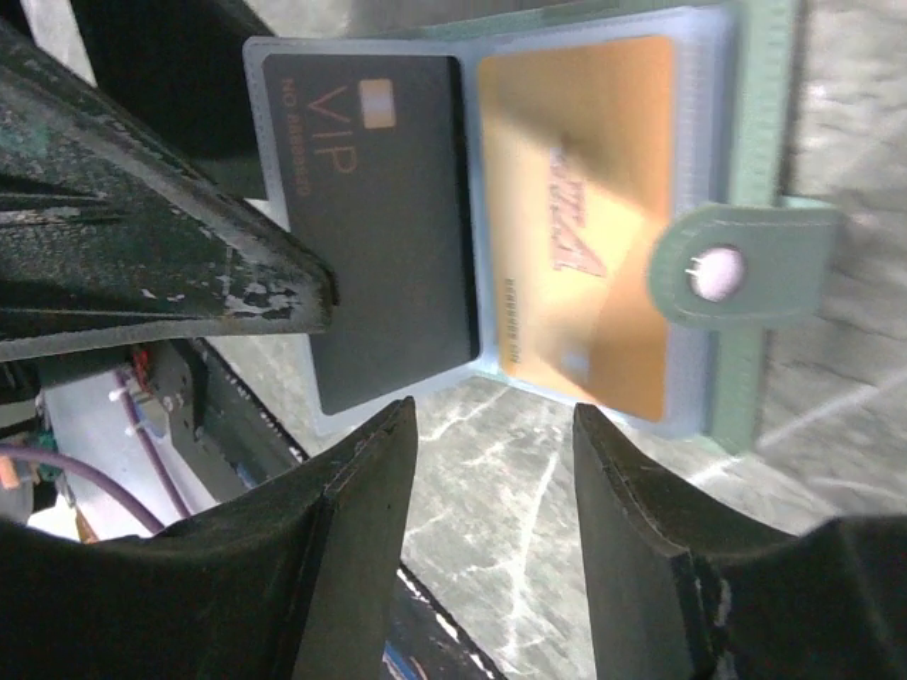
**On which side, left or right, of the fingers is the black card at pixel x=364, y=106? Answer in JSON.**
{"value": "left"}

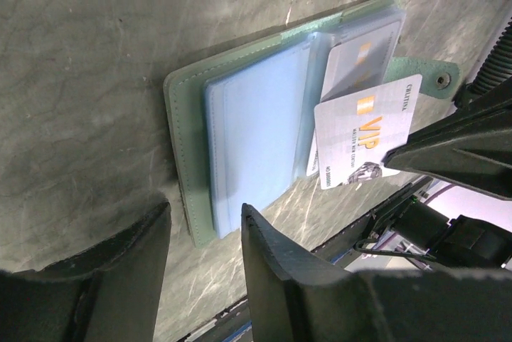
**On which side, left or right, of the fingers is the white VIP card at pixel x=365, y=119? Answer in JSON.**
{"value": "right"}

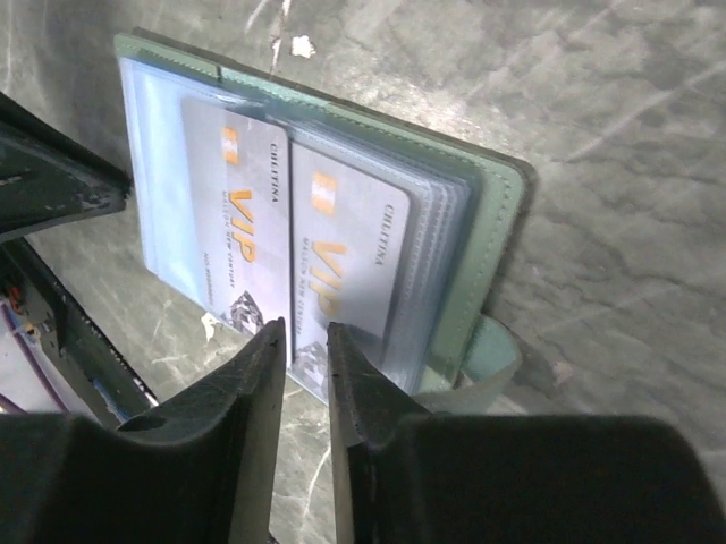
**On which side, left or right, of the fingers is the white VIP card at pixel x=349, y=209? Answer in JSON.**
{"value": "right"}

